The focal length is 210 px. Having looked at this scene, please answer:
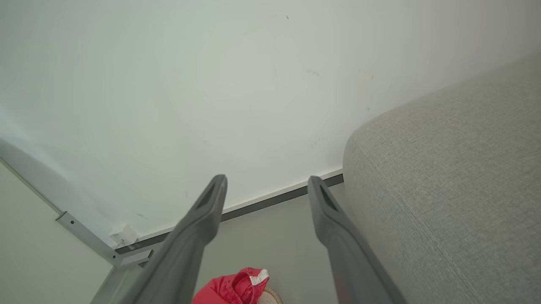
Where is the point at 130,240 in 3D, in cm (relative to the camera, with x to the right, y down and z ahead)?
(-65.7, 34.6, 95.6)

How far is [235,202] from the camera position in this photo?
2.893 feet

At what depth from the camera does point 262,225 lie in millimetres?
821

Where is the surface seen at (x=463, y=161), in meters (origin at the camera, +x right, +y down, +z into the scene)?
(0.238, -0.007, 0.242)

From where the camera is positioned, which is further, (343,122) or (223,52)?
(343,122)

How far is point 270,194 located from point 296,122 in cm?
31.5

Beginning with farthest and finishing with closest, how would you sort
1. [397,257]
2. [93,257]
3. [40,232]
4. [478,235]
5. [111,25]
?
[93,257], [40,232], [111,25], [397,257], [478,235]

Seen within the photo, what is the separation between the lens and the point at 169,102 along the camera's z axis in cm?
66.3

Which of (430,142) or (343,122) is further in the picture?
(343,122)

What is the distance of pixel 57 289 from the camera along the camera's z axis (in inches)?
25.54

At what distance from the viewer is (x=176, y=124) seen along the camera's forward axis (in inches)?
27.68

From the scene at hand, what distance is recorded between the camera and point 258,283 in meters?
0.444

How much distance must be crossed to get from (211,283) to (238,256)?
27.2 cm

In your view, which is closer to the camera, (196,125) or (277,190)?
(196,125)

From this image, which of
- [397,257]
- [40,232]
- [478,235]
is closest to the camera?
[478,235]

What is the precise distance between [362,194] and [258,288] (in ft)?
0.971

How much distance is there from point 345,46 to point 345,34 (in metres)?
0.030

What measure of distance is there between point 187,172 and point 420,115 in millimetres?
745

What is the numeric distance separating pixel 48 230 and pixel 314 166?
0.986 metres

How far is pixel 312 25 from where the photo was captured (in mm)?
548

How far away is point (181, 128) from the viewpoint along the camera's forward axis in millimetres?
711

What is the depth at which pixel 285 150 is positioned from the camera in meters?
0.749

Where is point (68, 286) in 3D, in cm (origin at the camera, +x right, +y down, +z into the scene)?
(-71.1, 42.1, 68.2)
